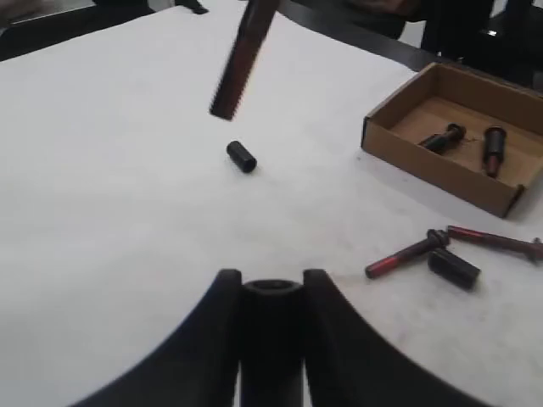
[request] Work out how far the black sleeve near x=271, y=339 is from the camera's viewpoint. (in millimetres)
[reply] Approximately 104 millimetres
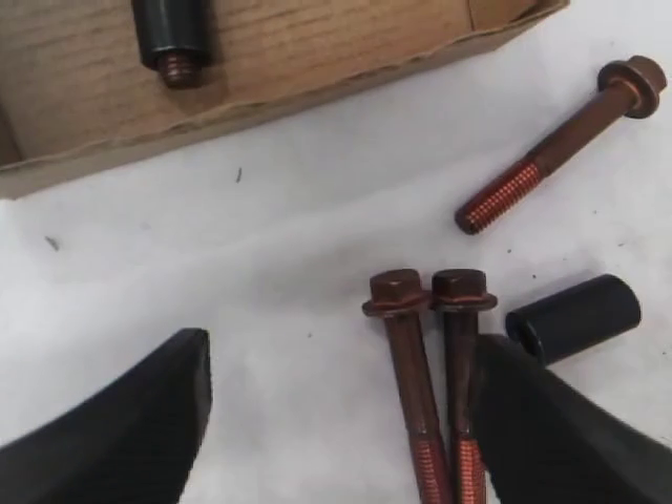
[request] Work out how far the surface at x=408, y=204 is from the camera's viewpoint. (in millimetres)
[reply] Approximately 156 millimetres
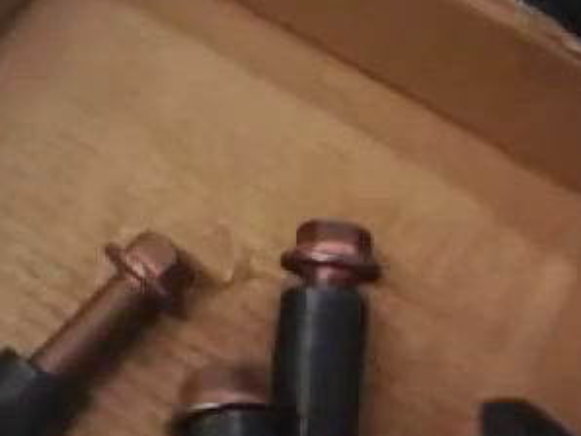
[request] Work out how far the surface at x=470, y=67 is from the camera's viewpoint. (in millimetres)
[reply] Approximately 205 millimetres
